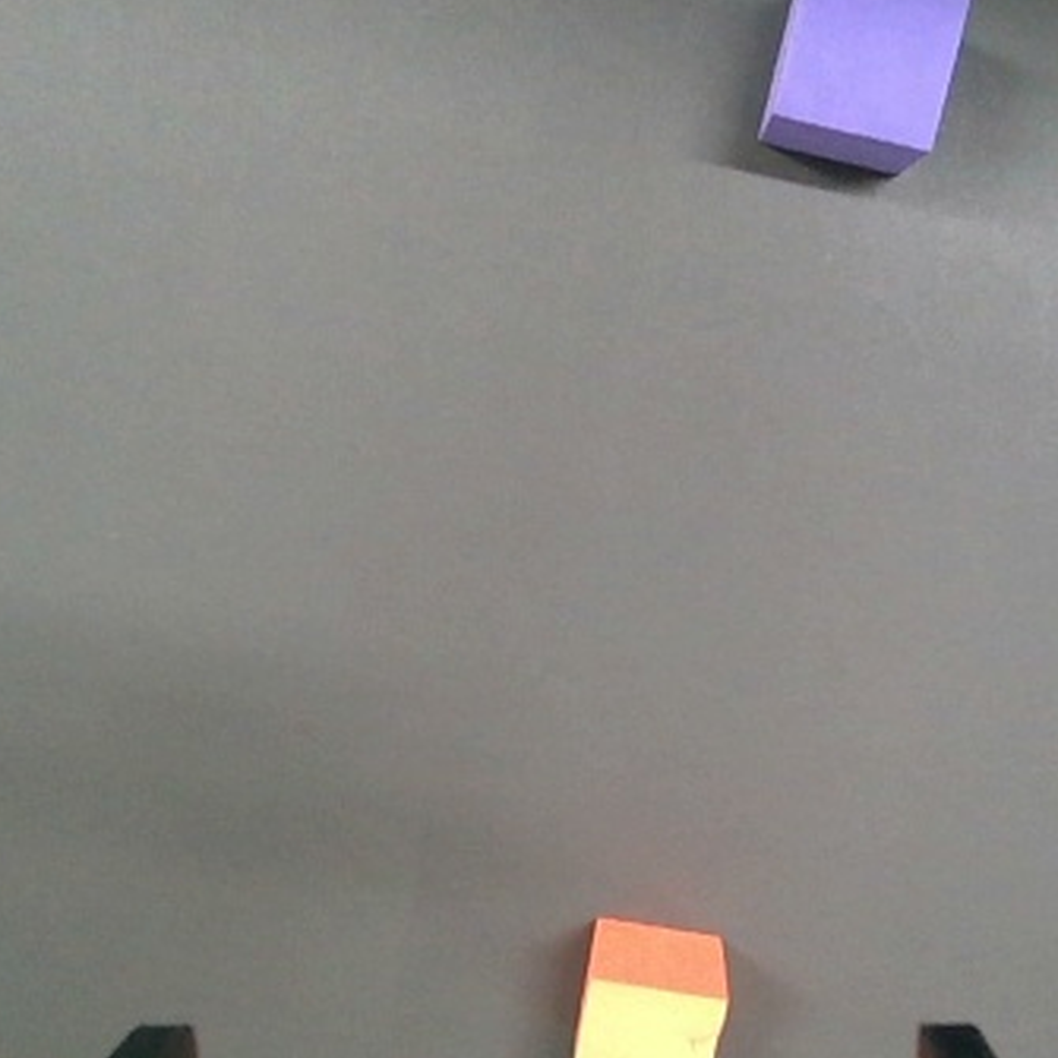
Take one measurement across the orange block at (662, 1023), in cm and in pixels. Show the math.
Actual size ~ 5.8 cm
Endpoints: (583, 1011), (717, 1033)
Size in pixels = sqrt((717 - 583)**2 + (1033 - 1011)**2) = 136 px
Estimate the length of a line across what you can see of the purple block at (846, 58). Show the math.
Actual size ~ 6.2 cm
Endpoints: (784, 43), (947, 82)
Size in pixels = sqrt((947 - 784)**2 + (82 - 43)**2) = 168 px
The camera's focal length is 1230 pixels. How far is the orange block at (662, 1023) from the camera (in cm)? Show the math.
Depth = focal length * actual size / size in pixels = 1230 * 5.8 / 136 = 52.5 cm
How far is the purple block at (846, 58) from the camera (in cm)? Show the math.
Depth = focal length * actual size / size in pixels = 1230 * 6.2 / 168 = 45.4 cm
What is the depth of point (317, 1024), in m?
0.593
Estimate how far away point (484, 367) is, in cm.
52.8
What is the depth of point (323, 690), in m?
0.559
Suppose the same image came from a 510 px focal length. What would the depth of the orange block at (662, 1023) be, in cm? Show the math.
Depth = focal length * actual size / size in pixels = 510 * 5.8 / 136 = 21.8 cm
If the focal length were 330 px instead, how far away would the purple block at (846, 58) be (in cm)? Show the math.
Depth = focal length * actual size / size in pixels = 330 * 6.2 / 168 = 12.2 cm
